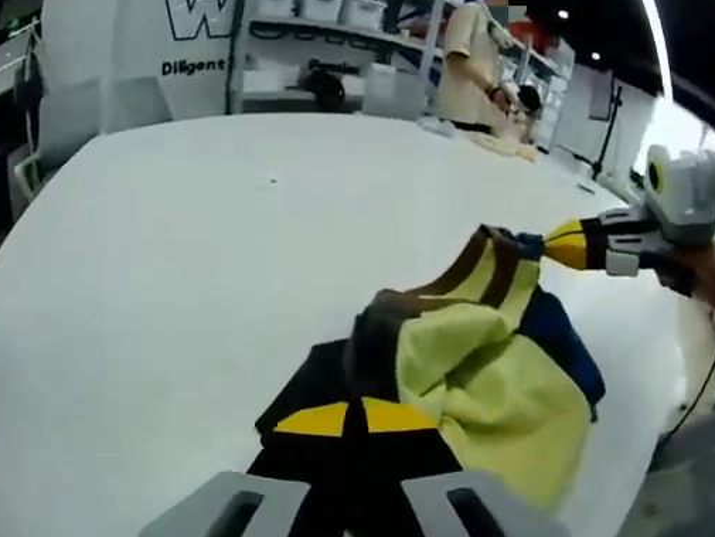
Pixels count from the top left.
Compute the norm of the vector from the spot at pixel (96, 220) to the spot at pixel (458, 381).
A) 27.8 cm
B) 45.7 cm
B)
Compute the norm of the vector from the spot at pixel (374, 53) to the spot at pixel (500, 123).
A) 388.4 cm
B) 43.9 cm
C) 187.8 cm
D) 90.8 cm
C)
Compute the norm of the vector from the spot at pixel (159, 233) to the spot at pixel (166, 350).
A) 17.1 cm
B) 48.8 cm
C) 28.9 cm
A)
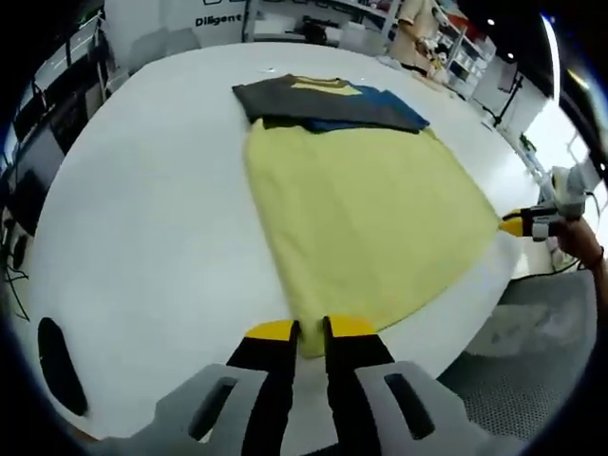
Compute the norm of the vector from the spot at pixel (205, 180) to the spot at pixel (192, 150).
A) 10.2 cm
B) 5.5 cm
B)
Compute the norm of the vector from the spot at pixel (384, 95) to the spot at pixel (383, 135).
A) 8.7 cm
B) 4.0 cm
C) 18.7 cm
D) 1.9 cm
C)
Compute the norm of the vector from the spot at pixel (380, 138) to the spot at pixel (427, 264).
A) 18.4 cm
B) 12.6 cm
A)
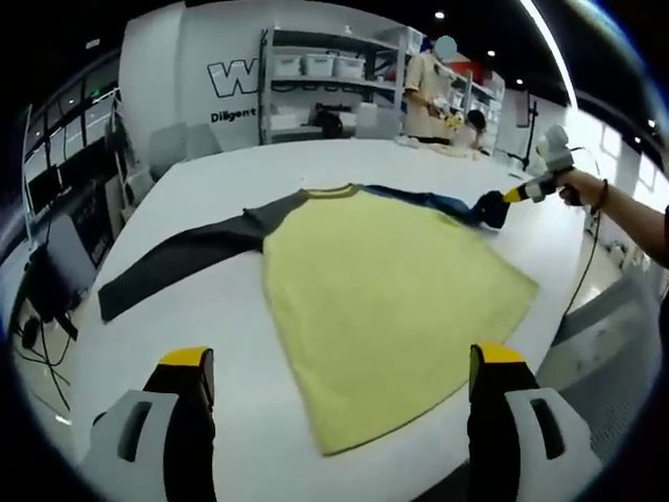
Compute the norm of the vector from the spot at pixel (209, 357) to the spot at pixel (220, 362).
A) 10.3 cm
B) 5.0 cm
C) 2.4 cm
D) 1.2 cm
A)
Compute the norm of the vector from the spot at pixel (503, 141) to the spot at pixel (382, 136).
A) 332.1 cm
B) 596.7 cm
A)
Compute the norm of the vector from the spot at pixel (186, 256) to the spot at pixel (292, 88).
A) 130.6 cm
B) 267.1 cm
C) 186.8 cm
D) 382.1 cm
B)
